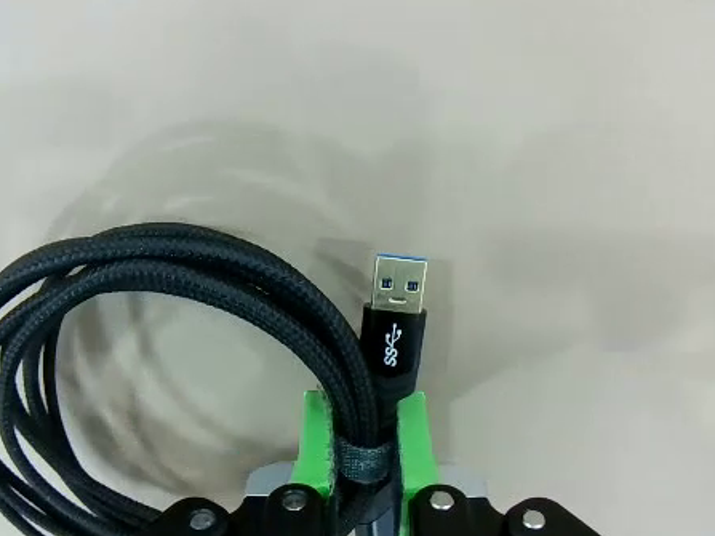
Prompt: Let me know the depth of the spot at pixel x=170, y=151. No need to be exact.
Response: 15 cm

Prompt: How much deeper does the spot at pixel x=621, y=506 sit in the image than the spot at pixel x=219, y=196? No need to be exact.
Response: 3 cm

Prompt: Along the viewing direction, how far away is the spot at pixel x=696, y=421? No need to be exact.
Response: 17 cm

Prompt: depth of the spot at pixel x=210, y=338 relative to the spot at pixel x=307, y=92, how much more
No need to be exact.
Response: 3 cm

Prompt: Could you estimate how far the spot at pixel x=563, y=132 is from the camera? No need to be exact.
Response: 14 cm

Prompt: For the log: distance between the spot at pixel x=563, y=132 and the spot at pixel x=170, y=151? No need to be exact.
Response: 10 cm

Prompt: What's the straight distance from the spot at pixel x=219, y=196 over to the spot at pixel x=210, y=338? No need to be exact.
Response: 4 cm

